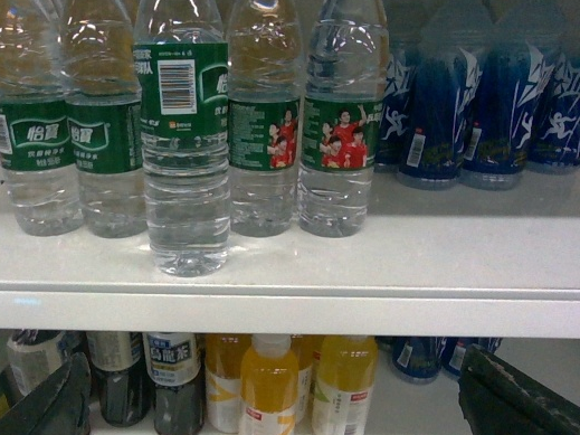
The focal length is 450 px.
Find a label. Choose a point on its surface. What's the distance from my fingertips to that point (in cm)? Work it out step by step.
Where the fingertips would meet: pixel (270, 365), depth ~ 10.1 cm
Label: pixel (29, 130), depth ~ 35.9 cm
Forward = object depth - fingertip depth = 35.9 - 10.1 = 25.8 cm
Right of the fingertips ~ -17.2 cm
Down from the fingertips ~ -13.2 cm
Straight-line distance = sqrt(forward**2 + right**2 + down**2) = sqrt(25.8**2 + (-17.2)**2 + (-13.2)**2) = 33.7 cm
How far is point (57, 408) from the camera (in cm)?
8.2
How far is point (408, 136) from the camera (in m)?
0.514
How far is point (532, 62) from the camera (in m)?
0.447
